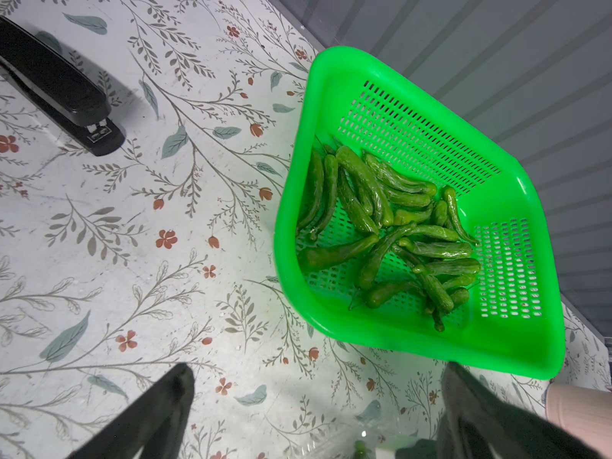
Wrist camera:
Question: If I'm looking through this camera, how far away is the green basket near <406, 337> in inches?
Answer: 7.7

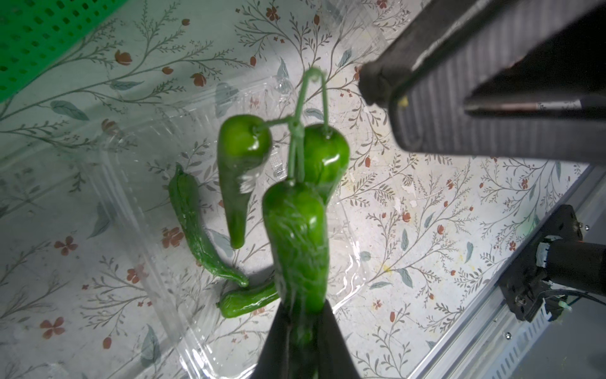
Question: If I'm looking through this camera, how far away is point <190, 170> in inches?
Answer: 7.2

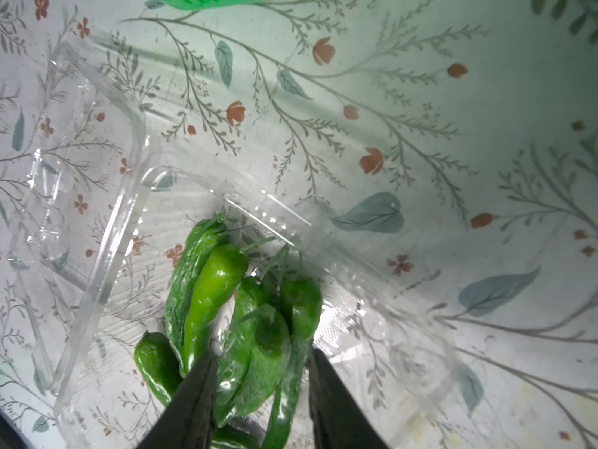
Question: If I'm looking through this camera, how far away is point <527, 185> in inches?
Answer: 4.7

